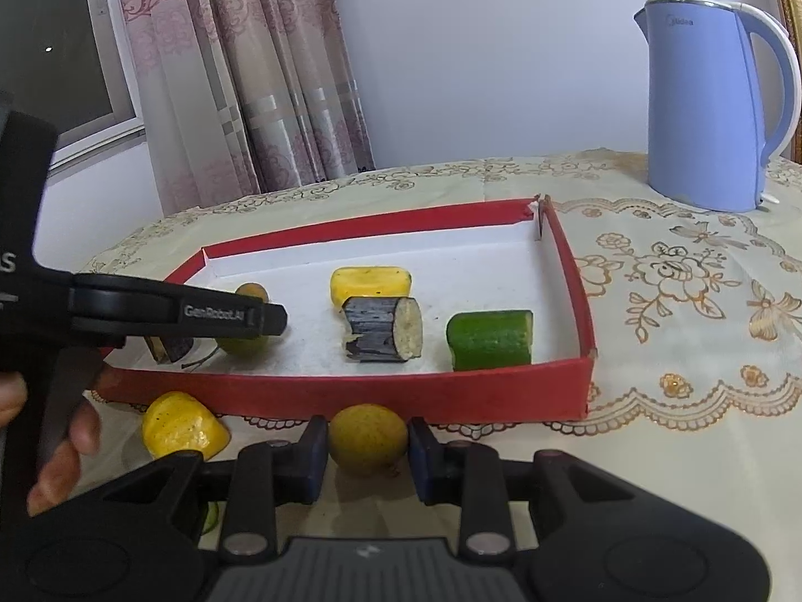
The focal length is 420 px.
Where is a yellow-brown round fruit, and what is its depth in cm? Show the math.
Pixel: (366, 437)
Endpoints: (368, 403), (368, 475)
Size in pixels = 475 − 403 = 72 px
Real size ≈ 2.3 cm
Distance = focal length × real size / size in pixels = 420 × 2.3 / 72 = 13.4 cm
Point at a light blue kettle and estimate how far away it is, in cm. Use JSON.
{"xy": [692, 146], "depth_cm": 29.5}
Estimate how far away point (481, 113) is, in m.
1.02
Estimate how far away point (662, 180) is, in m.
0.35
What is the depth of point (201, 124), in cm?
82.9
